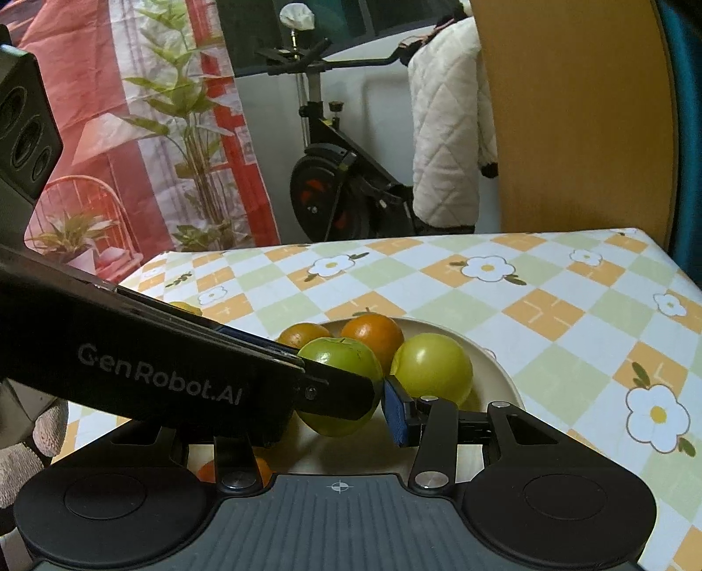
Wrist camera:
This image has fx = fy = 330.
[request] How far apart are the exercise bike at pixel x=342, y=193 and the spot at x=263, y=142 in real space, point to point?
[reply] The real-world distance between the exercise bike at pixel x=342, y=193 and the spot at x=263, y=142 is approximately 53.2 centimeters.
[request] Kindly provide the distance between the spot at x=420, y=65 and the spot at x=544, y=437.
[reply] The estimated distance from the spot at x=544, y=437 to the spot at x=420, y=65 is 81.6 centimeters.
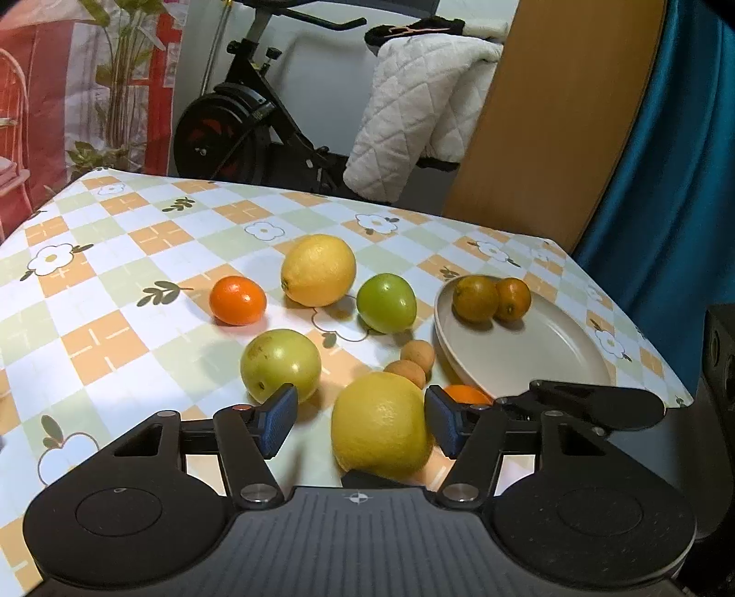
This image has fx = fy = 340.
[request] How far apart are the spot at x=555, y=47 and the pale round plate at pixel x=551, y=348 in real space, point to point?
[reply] The real-world distance between the spot at x=555, y=47 and the pale round plate at pixel x=551, y=348 is approximately 59.7 centimeters.
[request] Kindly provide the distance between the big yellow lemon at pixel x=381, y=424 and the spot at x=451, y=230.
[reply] The estimated distance from the spot at x=451, y=230 to the big yellow lemon at pixel x=381, y=424 is 41.5 centimeters.
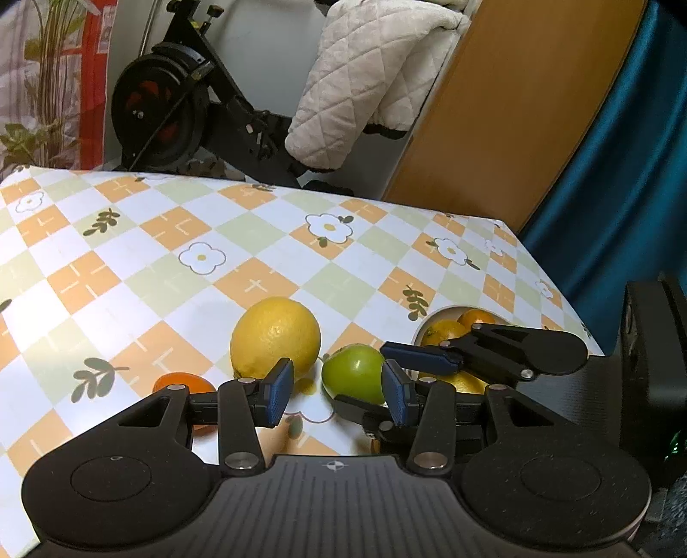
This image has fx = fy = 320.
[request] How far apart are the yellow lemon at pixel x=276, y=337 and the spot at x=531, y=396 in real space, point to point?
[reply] The real-world distance between the yellow lemon at pixel x=276, y=337 and the spot at x=531, y=396 is approximately 14.6 centimeters.
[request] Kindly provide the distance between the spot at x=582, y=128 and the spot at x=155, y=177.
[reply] The estimated distance from the spot at x=155, y=177 to the spot at x=582, y=128 is 74.8 centimeters.
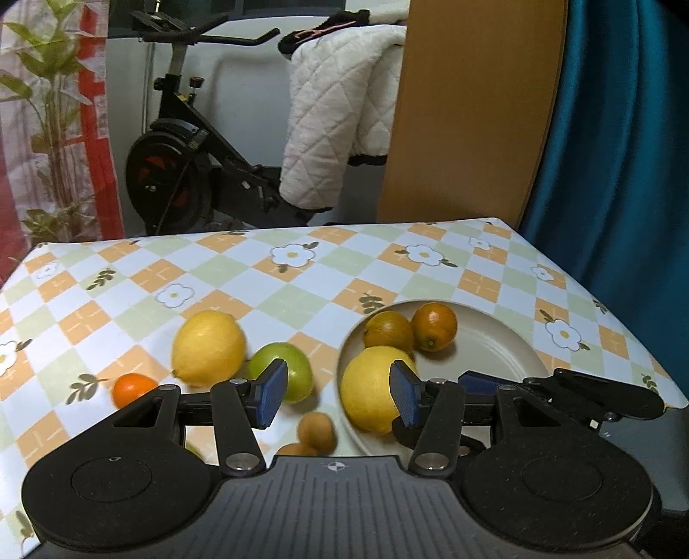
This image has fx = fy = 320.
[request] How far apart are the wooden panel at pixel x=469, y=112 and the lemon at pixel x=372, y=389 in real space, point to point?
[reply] The real-world distance between the wooden panel at pixel x=469, y=112 and the lemon at pixel x=372, y=389 is approximately 55.7 centimeters.
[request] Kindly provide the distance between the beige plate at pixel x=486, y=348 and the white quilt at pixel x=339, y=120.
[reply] The estimated distance from the white quilt at pixel x=339, y=120 to the beige plate at pixel x=486, y=348 is 61.3 centimeters.
